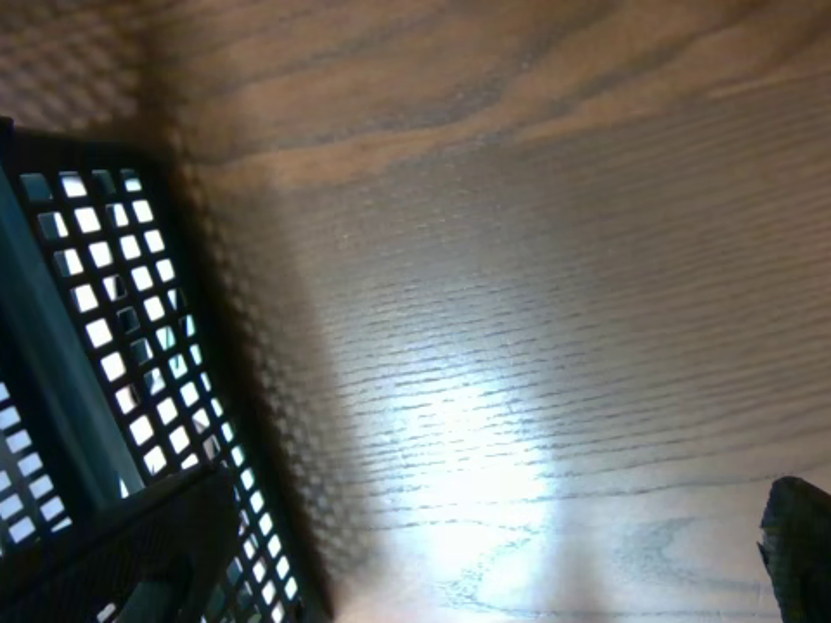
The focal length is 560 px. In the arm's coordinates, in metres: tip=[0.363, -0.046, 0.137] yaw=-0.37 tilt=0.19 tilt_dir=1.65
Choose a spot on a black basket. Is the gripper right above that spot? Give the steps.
Black basket: at (94, 405)
Going straight down, the gripper lands at: (527, 303)
Error right in the picture ≈ -0.134 m
Error up in the picture ≈ -0.018 m
Picture right, in the arm's axes = (cos(yaw), sin(yaw)) = (cos(-0.37), sin(-0.37)) = (0.932, -0.362)
Picture up, in the arm's axes = (-sin(yaw), cos(yaw)) = (0.362, 0.932)
Move = error right × picture right + error up × picture up = -0.134 × (0.932, -0.362) + (-0.018) × (0.362, 0.932) = (-0.131, 0.032) m
Target = tip + move = (0.363, -0.046) + (-0.131, 0.032) = (0.232, -0.014) m
Length of the move = √((-0.131)² + 0.032²) = 0.135 m
Lined up (within 0.02 m)? 0.135 ≥ 0.02, so no
